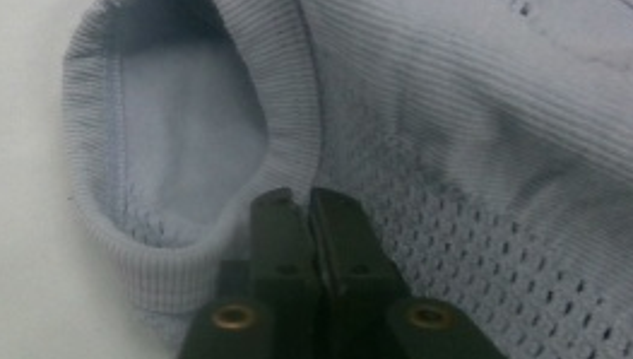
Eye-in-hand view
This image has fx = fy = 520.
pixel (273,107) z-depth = 4.2 in.
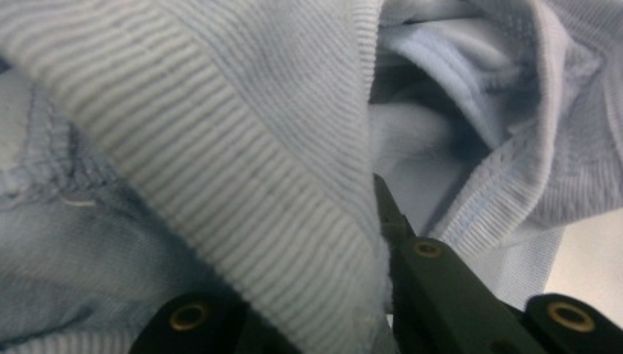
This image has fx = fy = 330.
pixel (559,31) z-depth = 4.0 in.
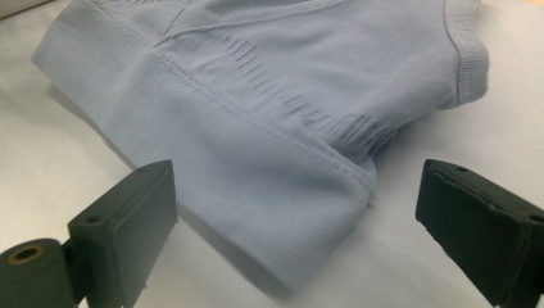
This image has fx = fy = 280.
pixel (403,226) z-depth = 5.1 in.
